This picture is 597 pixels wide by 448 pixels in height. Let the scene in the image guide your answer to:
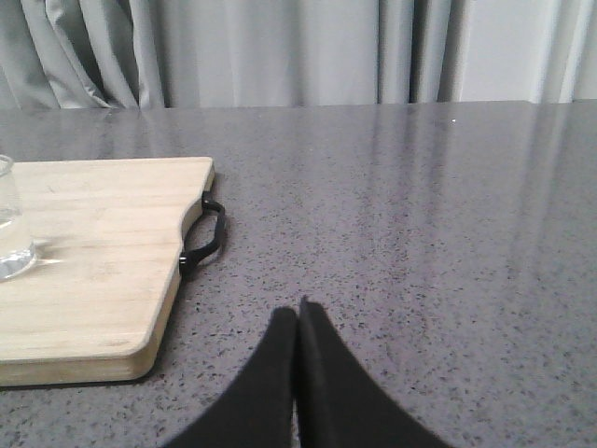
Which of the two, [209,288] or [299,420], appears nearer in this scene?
[299,420]

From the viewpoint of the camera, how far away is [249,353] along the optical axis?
0.22m

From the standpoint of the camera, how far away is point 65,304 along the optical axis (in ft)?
0.76

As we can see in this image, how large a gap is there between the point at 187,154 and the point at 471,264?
1.125ft

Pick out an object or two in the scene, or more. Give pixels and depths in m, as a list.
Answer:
- grey counter (420, 214): 0.367 m

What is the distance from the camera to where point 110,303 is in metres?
0.23

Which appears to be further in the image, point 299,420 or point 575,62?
point 575,62

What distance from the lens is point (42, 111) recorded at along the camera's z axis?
2.380ft

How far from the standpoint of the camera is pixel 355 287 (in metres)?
0.27

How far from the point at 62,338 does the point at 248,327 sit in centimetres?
8.6

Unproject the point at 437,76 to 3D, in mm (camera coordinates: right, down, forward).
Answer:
(218, -223, 741)

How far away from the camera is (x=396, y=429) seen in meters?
0.07

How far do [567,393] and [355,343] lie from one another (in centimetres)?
9.4

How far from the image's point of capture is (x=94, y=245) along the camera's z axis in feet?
0.96

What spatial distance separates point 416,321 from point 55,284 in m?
0.20

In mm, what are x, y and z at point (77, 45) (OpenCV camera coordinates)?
(-338, -254, 695)

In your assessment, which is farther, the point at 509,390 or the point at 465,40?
the point at 465,40

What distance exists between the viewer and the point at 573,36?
27.25 inches
